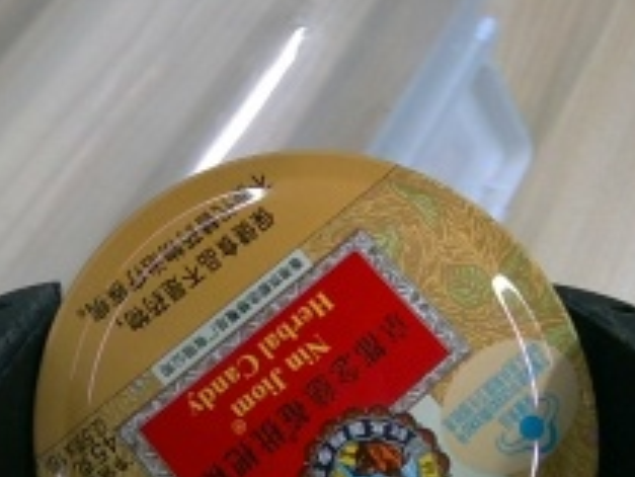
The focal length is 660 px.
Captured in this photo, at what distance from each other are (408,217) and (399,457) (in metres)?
0.029

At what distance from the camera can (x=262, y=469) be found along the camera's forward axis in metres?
0.073

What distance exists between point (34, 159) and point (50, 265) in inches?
1.89

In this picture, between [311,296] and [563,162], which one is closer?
[311,296]

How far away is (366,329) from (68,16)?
0.267 m

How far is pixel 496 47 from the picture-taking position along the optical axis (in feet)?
0.974

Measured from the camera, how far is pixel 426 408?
77 millimetres

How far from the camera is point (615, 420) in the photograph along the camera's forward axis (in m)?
0.085

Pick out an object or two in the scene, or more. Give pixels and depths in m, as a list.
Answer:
- round herbal candy tin (314, 405): 0.075 m

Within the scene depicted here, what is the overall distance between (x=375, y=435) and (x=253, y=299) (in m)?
0.021

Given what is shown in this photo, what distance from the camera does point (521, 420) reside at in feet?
0.255

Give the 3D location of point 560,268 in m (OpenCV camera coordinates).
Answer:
(0.091, 0.012, 0.260)

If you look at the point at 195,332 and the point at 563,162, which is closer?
the point at 195,332

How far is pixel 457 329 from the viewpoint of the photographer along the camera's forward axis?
0.080 metres

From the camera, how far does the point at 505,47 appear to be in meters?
0.297

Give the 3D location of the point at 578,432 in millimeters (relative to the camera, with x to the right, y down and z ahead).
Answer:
(30, 23, 79)

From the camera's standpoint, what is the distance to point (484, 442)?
76 mm
